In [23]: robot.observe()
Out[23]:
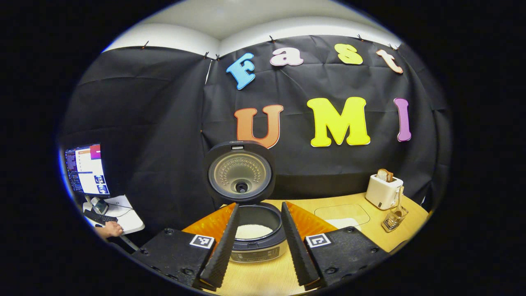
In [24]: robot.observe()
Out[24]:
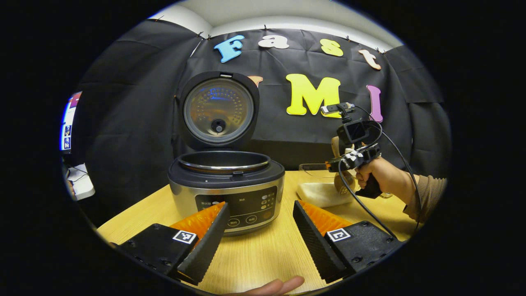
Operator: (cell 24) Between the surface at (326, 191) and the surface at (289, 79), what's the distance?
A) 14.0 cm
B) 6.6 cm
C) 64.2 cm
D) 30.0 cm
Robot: C) 64.2 cm
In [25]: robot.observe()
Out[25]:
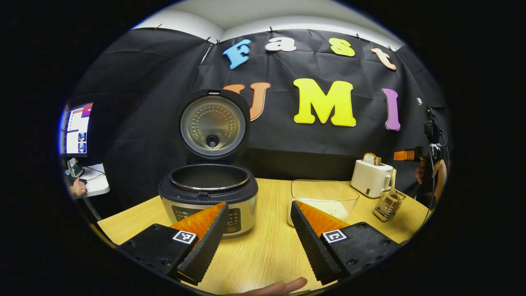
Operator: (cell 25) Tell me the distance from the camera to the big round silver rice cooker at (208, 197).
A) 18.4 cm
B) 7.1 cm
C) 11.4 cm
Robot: A) 18.4 cm
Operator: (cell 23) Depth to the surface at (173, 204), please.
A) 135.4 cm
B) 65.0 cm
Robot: B) 65.0 cm
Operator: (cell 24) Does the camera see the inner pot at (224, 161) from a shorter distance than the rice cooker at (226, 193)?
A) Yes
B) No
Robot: B) No
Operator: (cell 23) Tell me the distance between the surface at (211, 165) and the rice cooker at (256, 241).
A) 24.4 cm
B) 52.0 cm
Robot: A) 24.4 cm
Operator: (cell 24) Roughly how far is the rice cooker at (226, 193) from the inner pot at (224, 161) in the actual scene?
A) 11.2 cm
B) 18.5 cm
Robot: B) 18.5 cm
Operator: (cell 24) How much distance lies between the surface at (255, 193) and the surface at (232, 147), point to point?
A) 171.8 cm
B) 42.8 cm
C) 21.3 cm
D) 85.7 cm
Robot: C) 21.3 cm
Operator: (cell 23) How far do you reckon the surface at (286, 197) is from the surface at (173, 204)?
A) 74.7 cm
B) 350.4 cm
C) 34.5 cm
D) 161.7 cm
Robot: A) 74.7 cm
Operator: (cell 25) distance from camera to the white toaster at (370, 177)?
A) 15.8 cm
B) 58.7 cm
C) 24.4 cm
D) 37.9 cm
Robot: D) 37.9 cm
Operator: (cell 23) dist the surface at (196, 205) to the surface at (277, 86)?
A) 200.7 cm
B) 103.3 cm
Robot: B) 103.3 cm
